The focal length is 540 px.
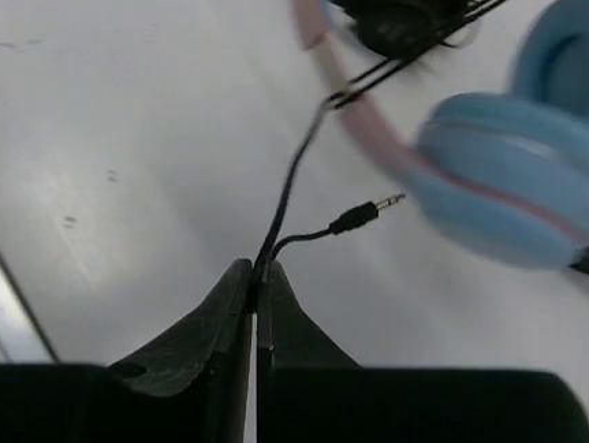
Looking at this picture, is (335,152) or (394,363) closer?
(394,363)

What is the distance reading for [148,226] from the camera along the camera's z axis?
13.90 inches

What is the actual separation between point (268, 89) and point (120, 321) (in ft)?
0.684

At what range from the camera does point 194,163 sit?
37.9cm

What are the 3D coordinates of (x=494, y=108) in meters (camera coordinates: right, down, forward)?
(0.079, -0.045, 0.213)

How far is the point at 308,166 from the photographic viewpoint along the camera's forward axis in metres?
0.407

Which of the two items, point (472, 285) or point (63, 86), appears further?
point (472, 285)

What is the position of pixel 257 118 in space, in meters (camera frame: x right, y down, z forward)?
(-0.029, -0.079, 0.408)

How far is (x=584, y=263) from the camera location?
43.2 cm

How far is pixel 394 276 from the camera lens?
0.397 metres

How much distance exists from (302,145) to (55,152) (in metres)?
0.176

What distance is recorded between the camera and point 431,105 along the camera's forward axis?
1.533ft

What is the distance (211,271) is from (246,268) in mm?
225

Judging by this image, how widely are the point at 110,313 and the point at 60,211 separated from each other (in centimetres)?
7.4

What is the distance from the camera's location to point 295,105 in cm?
42.3

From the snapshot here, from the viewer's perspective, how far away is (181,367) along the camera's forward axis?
76mm

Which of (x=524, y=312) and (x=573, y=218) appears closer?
(x=573, y=218)

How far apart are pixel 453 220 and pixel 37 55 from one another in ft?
1.024

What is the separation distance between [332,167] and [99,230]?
177 millimetres

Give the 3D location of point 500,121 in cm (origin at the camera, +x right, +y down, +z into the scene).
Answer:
(8.0, -3.9, 21.0)

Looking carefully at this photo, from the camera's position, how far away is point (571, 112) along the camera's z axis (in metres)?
0.230

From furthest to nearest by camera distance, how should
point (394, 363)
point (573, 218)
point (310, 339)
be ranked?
point (394, 363) → point (573, 218) → point (310, 339)

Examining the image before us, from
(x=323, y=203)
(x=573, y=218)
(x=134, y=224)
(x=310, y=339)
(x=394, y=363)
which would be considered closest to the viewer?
(x=310, y=339)
